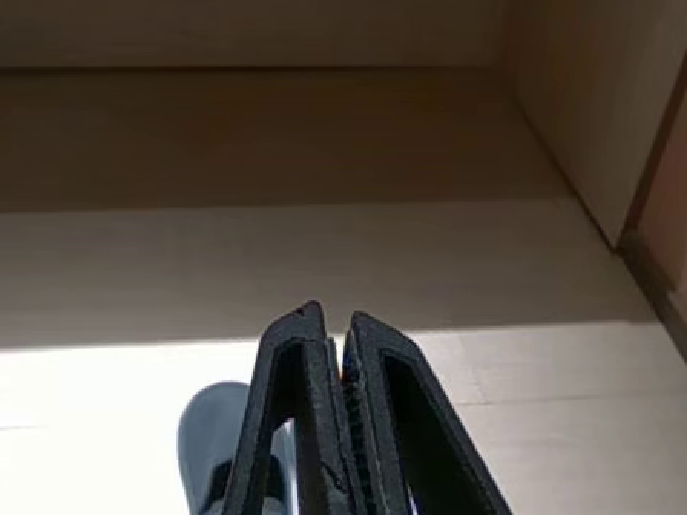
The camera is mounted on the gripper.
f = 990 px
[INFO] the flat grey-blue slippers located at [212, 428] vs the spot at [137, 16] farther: spot at [137, 16]
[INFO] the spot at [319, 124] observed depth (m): 1.51
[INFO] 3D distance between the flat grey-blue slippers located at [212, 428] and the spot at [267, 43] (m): 0.83
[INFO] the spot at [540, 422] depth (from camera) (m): 1.06
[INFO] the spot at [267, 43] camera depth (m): 1.61
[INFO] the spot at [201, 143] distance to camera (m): 1.43
